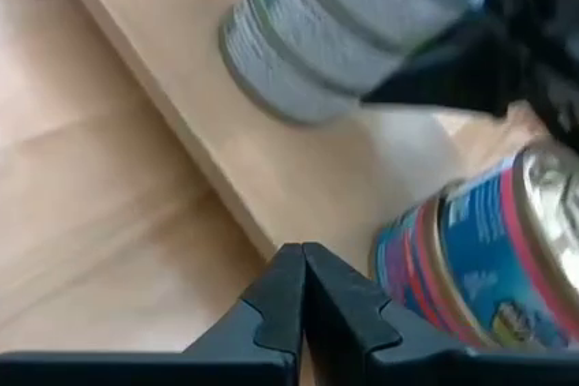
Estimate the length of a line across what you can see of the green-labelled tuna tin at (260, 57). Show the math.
Real span ≈ 7.6 cm
Edge pixels: (223, 22), (326, 119)
Span in the image = √((326 − 223)² + (119 − 22)²) = 141 px
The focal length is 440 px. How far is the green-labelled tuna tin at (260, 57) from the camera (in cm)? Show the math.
Distance = focal length × real span / span in the image = 440 × 7.6 / 141 = 23.7 cm
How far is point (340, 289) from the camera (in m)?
0.078
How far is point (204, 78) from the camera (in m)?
0.220
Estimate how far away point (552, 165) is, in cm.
18.5
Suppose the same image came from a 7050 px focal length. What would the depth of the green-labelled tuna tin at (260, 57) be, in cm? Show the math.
Distance = focal length × real span / span in the image = 7050 × 7.6 / 141 = 380.0 cm
